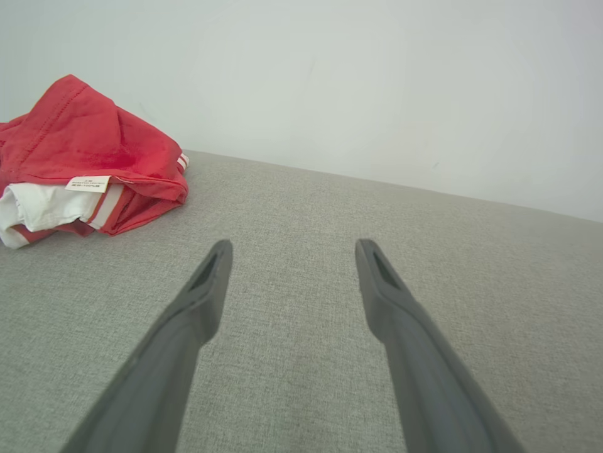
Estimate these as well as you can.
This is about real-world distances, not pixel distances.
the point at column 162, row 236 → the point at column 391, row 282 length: 10.1 in
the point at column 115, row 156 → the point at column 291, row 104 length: 15.1 in
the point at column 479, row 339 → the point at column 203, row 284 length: 9.3 in
